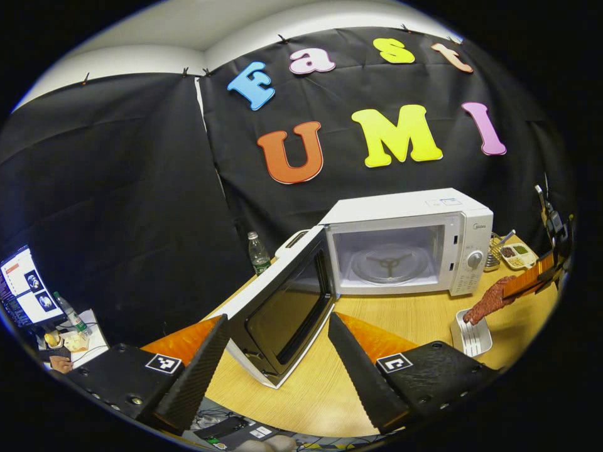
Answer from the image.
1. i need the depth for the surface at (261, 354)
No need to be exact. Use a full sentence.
The distance between the lens and the surface at (261, 354) is 22 centimeters.
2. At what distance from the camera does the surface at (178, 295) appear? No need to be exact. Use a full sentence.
The surface at (178, 295) sits 76 centimeters from the camera.
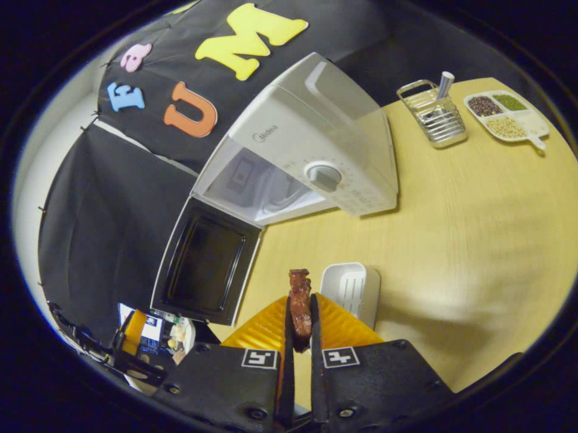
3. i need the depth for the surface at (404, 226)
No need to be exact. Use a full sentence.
The distance between the lens and the surface at (404, 226) is 25 centimeters.
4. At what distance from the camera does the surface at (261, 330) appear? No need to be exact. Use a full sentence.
The surface at (261, 330) sits 9 centimeters from the camera.
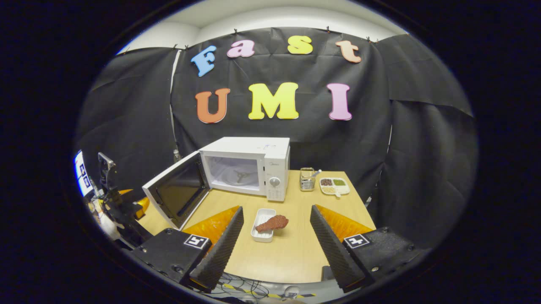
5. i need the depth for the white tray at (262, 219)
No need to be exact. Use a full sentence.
The distance between the lens and the white tray at (262, 219) is 47 centimeters.
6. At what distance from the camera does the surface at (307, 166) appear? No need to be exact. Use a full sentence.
The surface at (307, 166) sits 98 centimeters from the camera.
